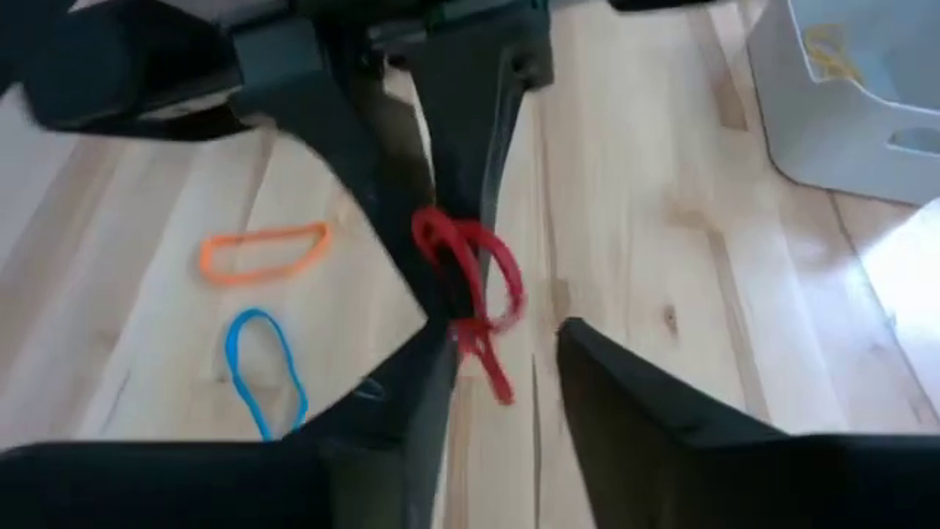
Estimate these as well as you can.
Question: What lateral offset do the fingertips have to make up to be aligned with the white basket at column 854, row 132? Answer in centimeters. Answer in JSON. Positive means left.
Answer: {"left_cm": -23.3}

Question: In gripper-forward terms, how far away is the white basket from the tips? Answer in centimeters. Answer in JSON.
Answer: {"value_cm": 21.1}

